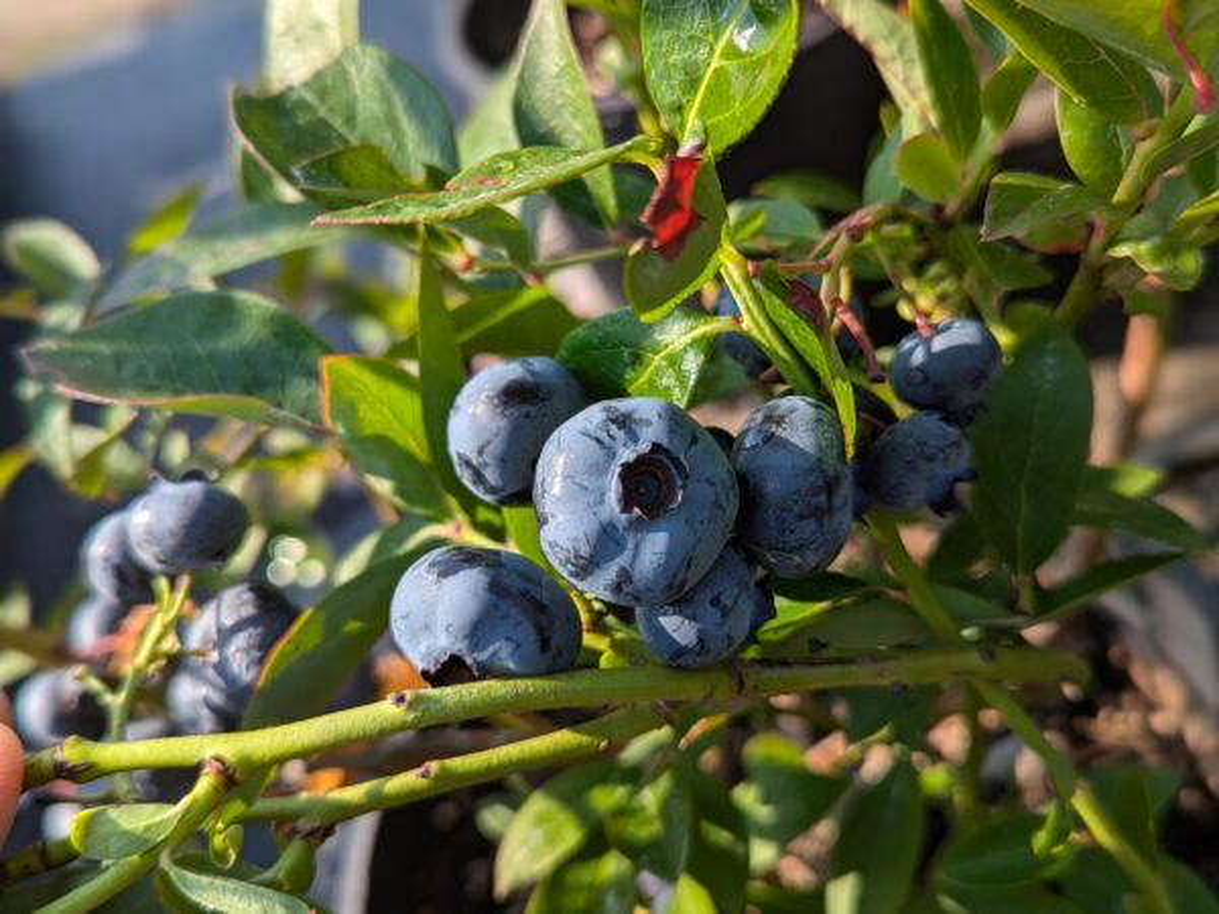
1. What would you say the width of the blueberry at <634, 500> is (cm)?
Roughly 1.6 centimeters.
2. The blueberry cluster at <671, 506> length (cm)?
Roughly 5.2 centimeters.
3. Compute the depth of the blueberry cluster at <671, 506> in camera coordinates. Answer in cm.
Roughly 13.8 centimeters.
